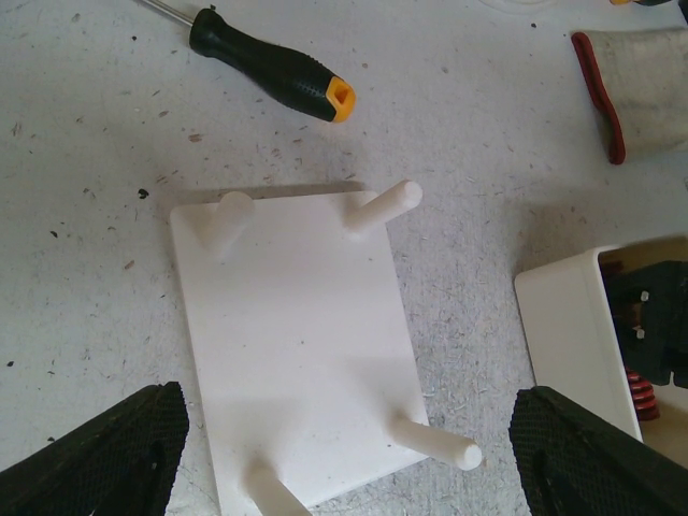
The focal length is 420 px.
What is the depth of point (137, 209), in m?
0.210
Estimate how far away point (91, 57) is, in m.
0.214
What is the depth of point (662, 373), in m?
0.233
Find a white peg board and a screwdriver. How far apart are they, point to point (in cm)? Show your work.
White peg board: pixel (302, 343), depth: about 22.1 cm
Screwdriver: pixel (290, 75), depth: about 23.3 cm
Offset across the image: about 14.7 cm
Depth offset = 23.3 - 22.1 = 1.2 cm
Distance = sqrt(offset across the image^2 + depth offset^2) = sqrt(14.7^2 + 1.2^2) = 14.7 cm
